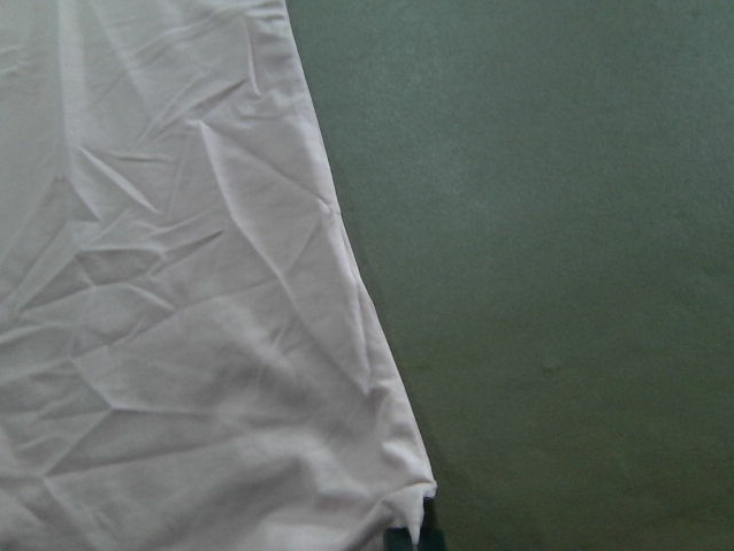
Quick one: how much further out is the surface at x=301, y=71 than the surface at x=696, y=252?
1.9 inches
Who is nearer to the camera, the surface at x=96, y=140 or the surface at x=697, y=227?
the surface at x=697, y=227
Would you say the surface at x=703, y=147 lies more than 6 inches from where the camera is? Write 1 for yes and 0 for no.
1
From this vantage point, how far off is the surface at x=459, y=461?
6.9 inches
Give me the direct distance from the surface at x=697, y=227 to the surface at x=96, y=140.
9.8 inches
The surface at x=408, y=168 is how far from the camera?
8.5 inches
